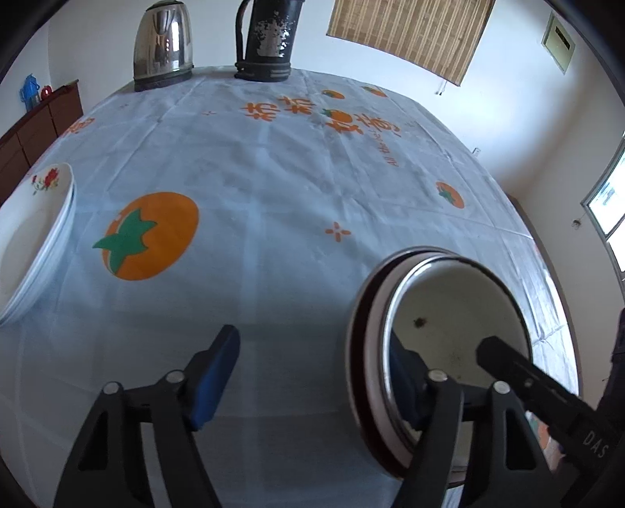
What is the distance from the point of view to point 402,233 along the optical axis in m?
0.21

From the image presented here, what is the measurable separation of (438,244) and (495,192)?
1.031ft

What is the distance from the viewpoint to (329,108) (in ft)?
1.19

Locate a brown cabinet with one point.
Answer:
[40, 126]

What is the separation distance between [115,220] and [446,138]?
643 millimetres

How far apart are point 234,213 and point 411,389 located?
172mm

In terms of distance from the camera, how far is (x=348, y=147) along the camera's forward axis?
28.2 cm

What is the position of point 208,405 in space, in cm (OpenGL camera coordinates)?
(-3.4, -4.8, -6.8)

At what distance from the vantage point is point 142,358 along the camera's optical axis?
0.11 metres

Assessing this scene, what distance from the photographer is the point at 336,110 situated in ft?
1.18

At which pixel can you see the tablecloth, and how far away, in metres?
(273, 187), 0.210 metres

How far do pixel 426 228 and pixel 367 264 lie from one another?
0.10 metres

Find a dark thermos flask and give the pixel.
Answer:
(269,40)

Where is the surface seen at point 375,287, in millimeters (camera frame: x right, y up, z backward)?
(29, -8, -95)

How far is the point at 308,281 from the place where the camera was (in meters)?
0.17

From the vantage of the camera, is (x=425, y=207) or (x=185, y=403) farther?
(x=425, y=207)

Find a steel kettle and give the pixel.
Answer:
(164,43)

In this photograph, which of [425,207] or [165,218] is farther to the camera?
[425,207]

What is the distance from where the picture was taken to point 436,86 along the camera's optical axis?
1.32 meters

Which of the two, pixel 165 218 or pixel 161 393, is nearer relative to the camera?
pixel 161 393

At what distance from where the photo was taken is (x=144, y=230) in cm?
16.0
